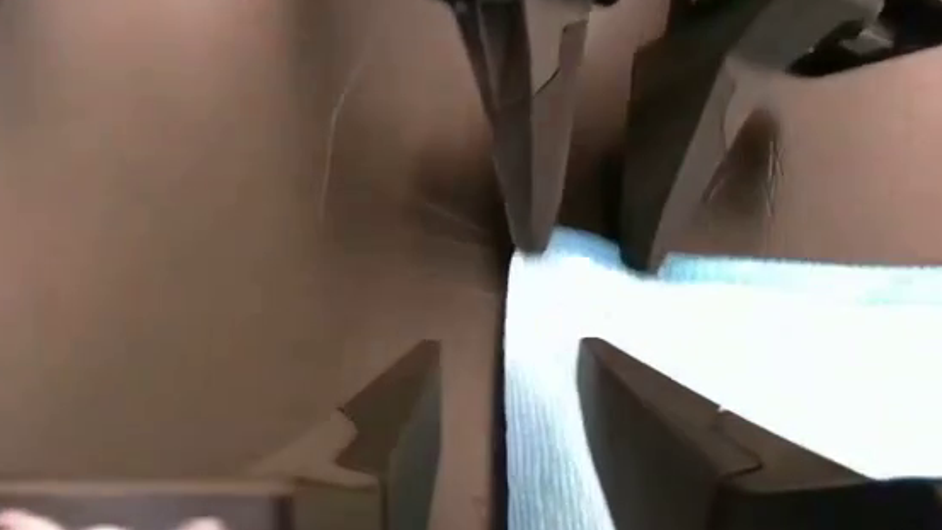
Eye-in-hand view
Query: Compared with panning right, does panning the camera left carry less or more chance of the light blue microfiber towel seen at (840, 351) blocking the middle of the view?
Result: Less.
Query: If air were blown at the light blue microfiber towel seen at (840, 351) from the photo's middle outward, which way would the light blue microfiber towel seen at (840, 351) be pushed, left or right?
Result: Right.
